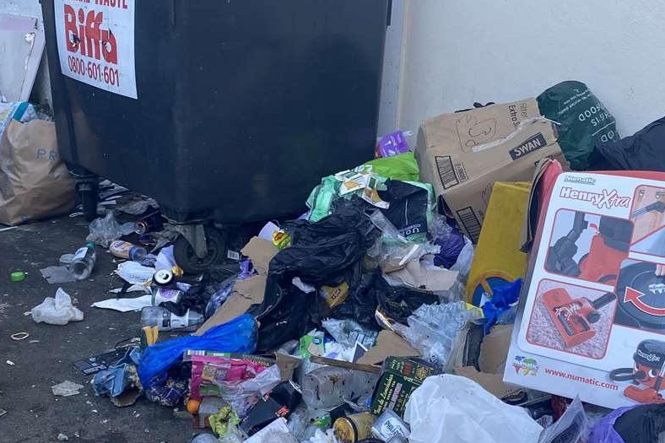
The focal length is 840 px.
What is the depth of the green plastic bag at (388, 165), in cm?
399.4
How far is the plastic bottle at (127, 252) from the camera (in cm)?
432.0
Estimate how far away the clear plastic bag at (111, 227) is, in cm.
456.2
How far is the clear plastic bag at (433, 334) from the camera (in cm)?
310.2
